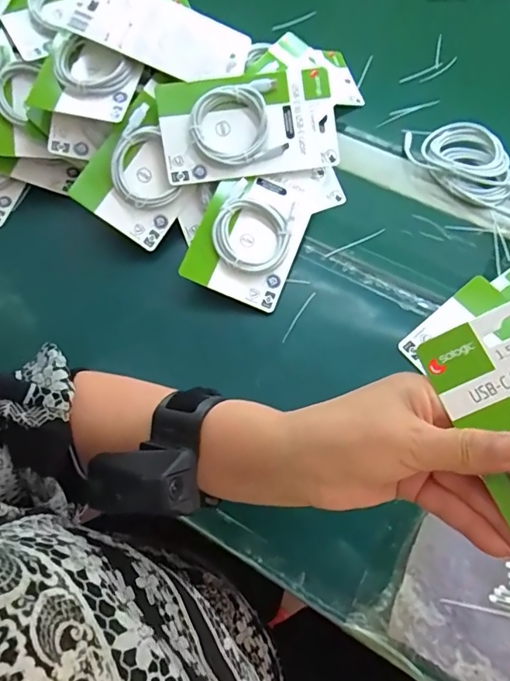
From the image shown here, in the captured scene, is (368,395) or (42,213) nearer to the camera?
(368,395)

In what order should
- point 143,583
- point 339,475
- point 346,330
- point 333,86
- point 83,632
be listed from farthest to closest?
point 333,86
point 346,330
point 143,583
point 339,475
point 83,632

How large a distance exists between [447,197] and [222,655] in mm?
488

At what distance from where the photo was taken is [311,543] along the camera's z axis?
39.1cm

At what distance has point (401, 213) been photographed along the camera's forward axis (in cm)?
52.1

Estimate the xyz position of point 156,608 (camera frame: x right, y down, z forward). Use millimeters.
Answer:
(-55, 152, 271)

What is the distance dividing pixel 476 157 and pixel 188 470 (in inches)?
19.45

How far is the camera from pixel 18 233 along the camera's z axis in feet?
1.809

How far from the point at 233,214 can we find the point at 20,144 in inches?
9.98

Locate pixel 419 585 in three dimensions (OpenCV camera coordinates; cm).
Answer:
(12.7, 18.8, 36.9)

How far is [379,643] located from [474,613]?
75mm

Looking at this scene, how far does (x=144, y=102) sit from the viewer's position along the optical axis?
50.1cm

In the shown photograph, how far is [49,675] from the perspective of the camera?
182mm

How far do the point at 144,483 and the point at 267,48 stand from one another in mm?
545

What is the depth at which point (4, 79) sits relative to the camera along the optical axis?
1.766ft

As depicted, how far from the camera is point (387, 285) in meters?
0.489

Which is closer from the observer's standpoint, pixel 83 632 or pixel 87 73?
pixel 83 632

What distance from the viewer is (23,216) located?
1.799 feet

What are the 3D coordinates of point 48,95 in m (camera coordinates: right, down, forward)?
(-0.220, -0.260, 0.510)

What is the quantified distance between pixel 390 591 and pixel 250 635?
0.135 m

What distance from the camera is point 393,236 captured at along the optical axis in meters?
0.511

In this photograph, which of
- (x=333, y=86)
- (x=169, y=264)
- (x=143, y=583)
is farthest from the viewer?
(x=333, y=86)

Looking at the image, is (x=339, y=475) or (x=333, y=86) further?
(x=333, y=86)
